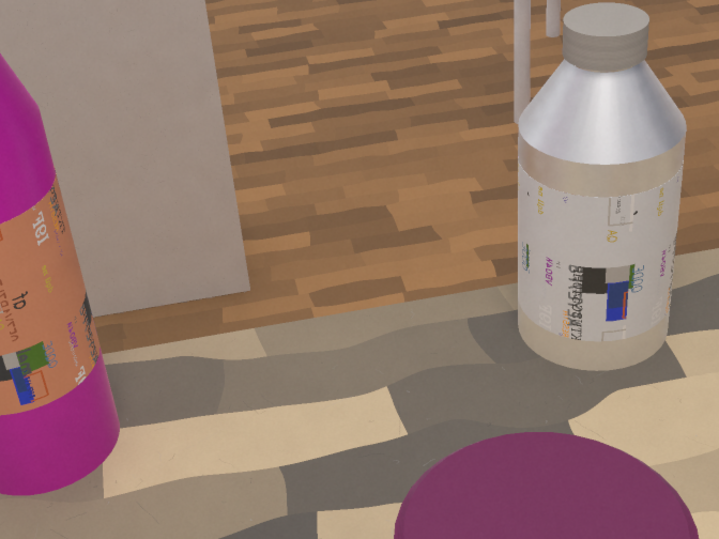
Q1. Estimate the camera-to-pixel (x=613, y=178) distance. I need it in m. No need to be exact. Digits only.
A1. 0.42

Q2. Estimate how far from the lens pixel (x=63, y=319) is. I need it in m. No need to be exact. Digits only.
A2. 0.41

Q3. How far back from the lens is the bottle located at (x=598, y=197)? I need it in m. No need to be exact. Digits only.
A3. 0.43

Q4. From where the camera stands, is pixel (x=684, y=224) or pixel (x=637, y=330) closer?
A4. pixel (x=637, y=330)

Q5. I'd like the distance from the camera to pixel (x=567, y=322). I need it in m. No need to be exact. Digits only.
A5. 0.46

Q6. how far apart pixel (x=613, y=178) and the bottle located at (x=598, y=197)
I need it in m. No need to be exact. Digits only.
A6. 0.01

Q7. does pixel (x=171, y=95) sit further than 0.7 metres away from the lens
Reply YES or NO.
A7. YES

